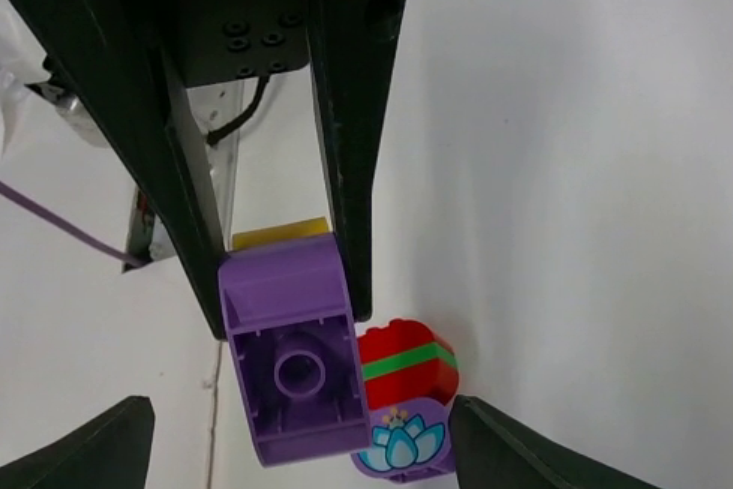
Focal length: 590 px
Question: How far off is the purple rectangular plastic brick at (288, 315) from whoever took this picture (metres)? Roughly is fine. Leave out the unit.
Answer: 0.15

